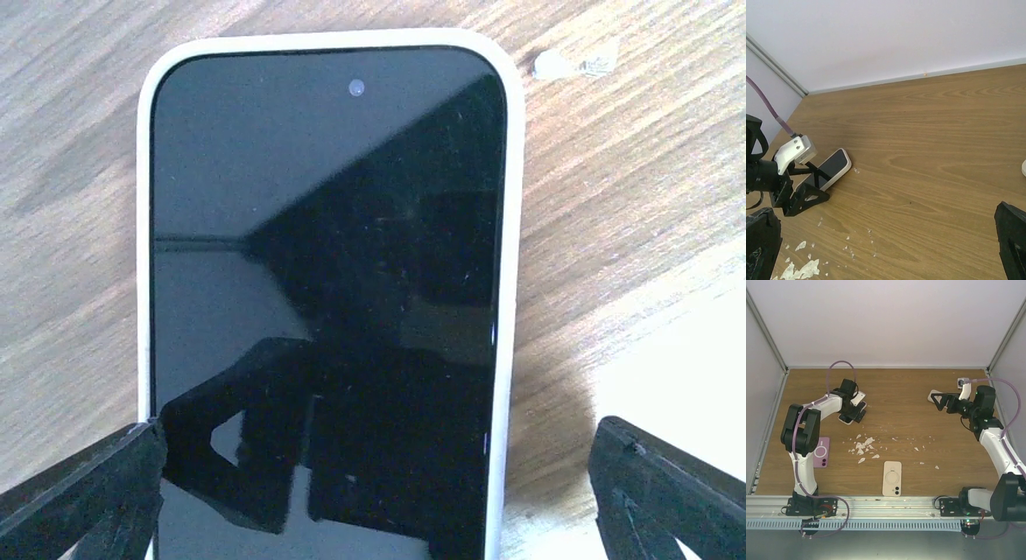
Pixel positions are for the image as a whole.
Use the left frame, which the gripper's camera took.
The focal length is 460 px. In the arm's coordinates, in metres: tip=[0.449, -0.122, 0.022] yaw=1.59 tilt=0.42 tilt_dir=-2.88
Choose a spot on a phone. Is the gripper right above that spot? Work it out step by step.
Phone: at (327, 292)
Where the gripper would land: (376, 444)
Gap right in the picture ~ -0.010 m
Gap up in the picture ~ 0.032 m
Picture right, in the arm's axes = (cos(yaw), sin(yaw)) = (cos(1.59), sin(1.59)) = (-0.019, 1.000)
Picture up, in the arm's axes = (-sin(yaw), cos(yaw)) = (-1.000, -0.019)
Move = gap right * picture right + gap up * picture up = -0.010 * (-0.019, 1.000) + 0.032 * (-1.000, -0.019) = (-0.032, -0.011) m
Target = tip + move = (0.449, -0.122) + (-0.032, -0.011) = (0.417, -0.133) m
Length of the move = sqrt((-0.032)**2 + (-0.011)**2) = 0.034 m
Lined up (within 0.02 m)? 0.034 >= 0.02, so no
